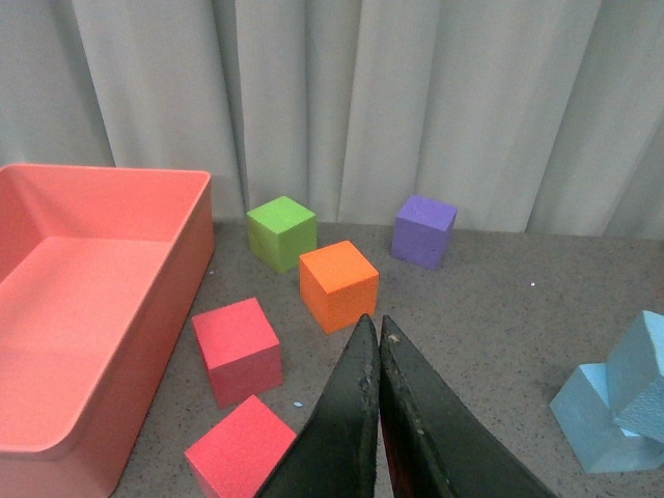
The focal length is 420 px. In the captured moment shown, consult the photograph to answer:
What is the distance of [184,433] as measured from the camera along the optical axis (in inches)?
13.18

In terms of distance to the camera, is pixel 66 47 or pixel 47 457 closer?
pixel 47 457

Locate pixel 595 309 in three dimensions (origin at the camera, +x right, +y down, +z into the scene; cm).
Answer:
(30.3, 6.3, 47.2)

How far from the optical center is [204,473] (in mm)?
252

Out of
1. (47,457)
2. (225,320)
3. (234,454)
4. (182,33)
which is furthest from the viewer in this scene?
(182,33)

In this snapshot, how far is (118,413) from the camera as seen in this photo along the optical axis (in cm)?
28.8

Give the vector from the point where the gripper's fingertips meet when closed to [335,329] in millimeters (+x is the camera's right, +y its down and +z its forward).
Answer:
(-6, 58, 325)

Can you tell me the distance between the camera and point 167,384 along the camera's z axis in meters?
0.371

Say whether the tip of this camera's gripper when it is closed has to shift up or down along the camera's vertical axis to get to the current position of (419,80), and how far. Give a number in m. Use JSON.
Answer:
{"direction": "up", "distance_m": 0.213}

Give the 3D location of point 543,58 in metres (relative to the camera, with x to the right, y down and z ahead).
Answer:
(0.227, -0.211, 0.440)

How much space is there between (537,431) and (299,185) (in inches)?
15.16

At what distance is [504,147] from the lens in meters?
0.506

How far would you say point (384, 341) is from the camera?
0.287 ft

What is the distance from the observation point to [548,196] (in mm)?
569

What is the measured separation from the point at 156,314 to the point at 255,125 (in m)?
0.257

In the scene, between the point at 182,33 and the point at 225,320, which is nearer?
the point at 225,320

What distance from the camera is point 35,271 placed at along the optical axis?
0.485 meters

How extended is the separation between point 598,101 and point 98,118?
616 mm

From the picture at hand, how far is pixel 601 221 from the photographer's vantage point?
568 mm

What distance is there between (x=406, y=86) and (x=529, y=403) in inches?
13.63

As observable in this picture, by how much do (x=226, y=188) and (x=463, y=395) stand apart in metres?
0.387

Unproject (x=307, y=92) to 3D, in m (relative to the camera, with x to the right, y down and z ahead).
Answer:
(-0.028, -0.194, 0.493)

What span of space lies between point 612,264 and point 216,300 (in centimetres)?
50.9

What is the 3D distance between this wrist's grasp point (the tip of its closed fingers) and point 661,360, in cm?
25.9

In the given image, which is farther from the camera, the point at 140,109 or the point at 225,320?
the point at 140,109

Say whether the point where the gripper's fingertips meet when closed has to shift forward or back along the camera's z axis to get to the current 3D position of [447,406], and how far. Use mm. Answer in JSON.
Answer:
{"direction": "back", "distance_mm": 32}

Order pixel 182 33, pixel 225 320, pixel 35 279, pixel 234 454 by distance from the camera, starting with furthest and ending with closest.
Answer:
pixel 35 279
pixel 182 33
pixel 225 320
pixel 234 454
